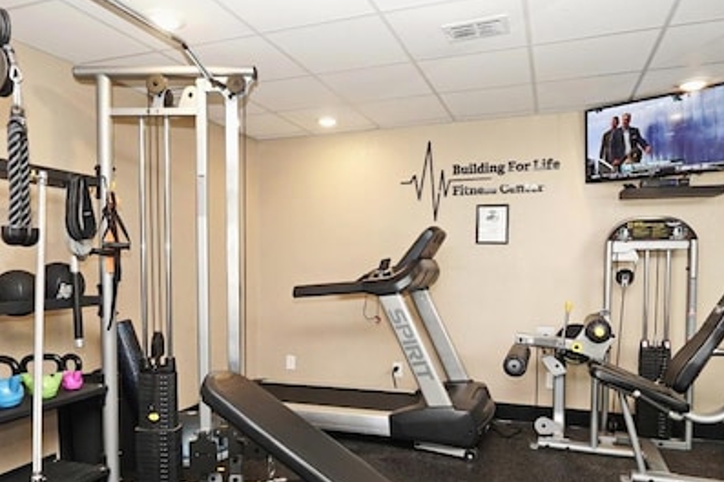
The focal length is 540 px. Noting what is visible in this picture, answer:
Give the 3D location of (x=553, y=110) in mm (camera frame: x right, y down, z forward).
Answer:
(1414, -945, 4157)

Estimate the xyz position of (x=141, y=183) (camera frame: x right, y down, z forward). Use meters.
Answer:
(-1.29, -0.32, 3.18)

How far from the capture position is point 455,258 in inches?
176

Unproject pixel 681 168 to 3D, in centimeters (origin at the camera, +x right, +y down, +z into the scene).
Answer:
(213, -47, 374)

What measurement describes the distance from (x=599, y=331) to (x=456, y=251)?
1.40 meters

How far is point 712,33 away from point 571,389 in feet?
8.32

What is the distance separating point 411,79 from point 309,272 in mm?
2111

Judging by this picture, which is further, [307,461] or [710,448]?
[710,448]

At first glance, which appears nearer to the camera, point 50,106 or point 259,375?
point 50,106

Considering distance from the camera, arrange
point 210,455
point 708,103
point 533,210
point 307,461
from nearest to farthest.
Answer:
point 307,461 < point 210,455 < point 708,103 < point 533,210

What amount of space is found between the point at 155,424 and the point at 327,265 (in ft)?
7.82

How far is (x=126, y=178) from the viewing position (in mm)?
3604

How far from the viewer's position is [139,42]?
2850 millimetres

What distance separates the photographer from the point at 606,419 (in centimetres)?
388

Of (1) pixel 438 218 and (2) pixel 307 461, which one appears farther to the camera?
(1) pixel 438 218

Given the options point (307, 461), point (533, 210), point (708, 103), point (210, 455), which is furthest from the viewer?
point (533, 210)

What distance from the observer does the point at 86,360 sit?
320 cm

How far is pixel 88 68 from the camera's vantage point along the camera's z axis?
301 centimetres

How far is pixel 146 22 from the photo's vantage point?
2407 mm

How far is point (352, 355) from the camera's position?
4693mm

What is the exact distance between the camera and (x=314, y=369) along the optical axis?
4821 mm

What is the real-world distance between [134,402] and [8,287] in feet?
2.98

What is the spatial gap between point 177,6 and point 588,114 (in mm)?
2927
